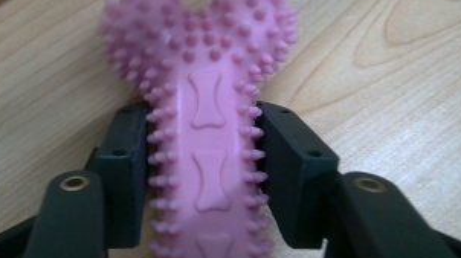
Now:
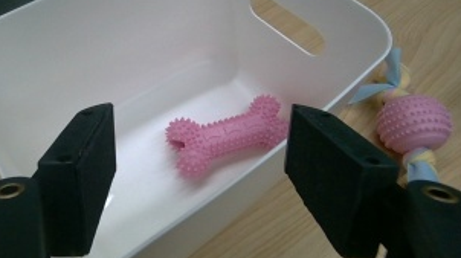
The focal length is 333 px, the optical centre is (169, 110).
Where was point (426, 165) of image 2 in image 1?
out of view
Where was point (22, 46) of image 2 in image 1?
out of view
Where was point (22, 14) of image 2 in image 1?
out of view
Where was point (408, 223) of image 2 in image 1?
on the gripper
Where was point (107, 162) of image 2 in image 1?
on the gripper
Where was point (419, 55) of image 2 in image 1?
out of view
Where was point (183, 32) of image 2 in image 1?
out of view
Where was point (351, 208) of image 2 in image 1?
on the gripper
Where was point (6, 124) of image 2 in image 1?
out of view
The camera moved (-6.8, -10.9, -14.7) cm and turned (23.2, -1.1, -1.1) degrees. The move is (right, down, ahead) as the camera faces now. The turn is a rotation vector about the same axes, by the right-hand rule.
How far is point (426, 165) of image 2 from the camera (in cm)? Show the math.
Same point in image 1: out of view, so can't triangulate
Depth by eye ≈ 28.0 cm
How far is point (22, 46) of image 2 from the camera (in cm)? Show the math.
Same point in image 1: out of view, so can't triangulate
Depth by eye ≈ 24.5 cm
